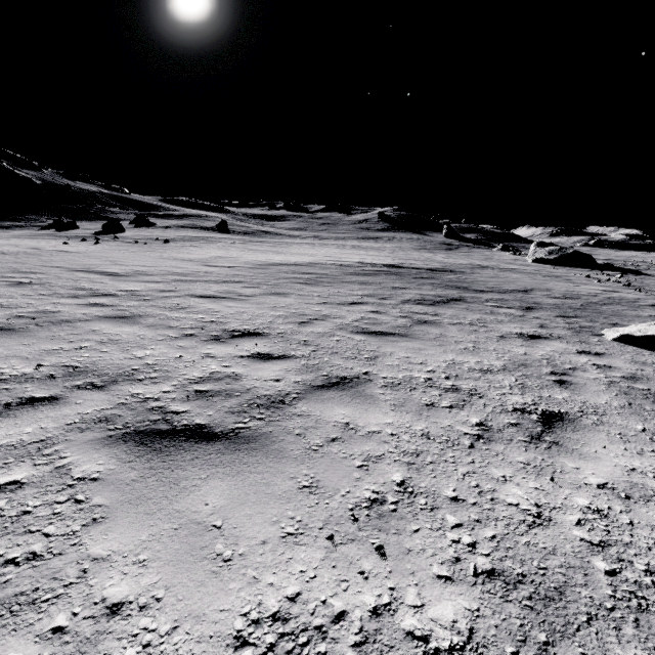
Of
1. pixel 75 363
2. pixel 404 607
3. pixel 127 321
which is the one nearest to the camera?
pixel 404 607

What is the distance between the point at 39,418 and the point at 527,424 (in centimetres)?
425

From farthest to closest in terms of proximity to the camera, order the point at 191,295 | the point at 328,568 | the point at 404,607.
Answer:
1. the point at 191,295
2. the point at 328,568
3. the point at 404,607

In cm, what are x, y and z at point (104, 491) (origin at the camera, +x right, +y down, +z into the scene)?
(-129, 95, 190)

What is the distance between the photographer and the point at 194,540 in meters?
1.65

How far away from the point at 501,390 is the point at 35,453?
4408 millimetres

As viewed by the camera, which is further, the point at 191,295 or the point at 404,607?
the point at 191,295

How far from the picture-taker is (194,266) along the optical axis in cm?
1336

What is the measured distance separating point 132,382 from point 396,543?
2.85 m

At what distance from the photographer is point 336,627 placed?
4.34ft

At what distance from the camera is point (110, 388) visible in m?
3.11

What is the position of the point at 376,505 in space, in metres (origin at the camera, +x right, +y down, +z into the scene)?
(0.30, 1.08, 2.00)

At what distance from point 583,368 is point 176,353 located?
19.5 feet

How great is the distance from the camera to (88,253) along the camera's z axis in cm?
1502

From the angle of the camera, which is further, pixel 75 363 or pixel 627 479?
pixel 75 363

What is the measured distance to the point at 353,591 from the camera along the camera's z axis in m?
1.47

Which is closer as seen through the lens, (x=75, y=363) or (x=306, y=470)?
(x=306, y=470)

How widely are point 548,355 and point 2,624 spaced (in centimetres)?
662

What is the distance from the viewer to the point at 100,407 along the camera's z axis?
277cm

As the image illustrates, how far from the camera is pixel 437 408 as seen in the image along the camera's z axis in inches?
132

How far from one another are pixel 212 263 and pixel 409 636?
1518cm

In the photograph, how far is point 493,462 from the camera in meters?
2.55

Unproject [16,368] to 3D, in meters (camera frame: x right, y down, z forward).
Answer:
(-3.16, 0.42, 3.34)
